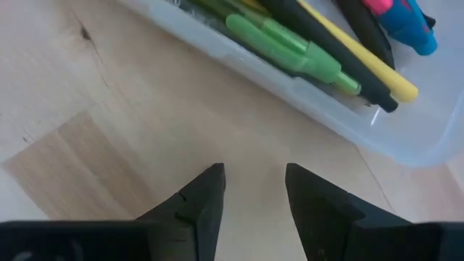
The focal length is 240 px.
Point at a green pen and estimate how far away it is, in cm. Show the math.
Position in the image: (293, 53)
Edge pixels: (228, 15), (360, 90)
Apparent size = √((360 − 228)² + (90 − 15)²) = 152 px
Real size ≈ 6.4 cm
Distance from the camera = focal length × real size ÷ apparent size = 240 × 6.4 ÷ 152 = 10.1 cm
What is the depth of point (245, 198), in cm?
10.3
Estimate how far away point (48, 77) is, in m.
0.085
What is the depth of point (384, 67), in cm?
10.4
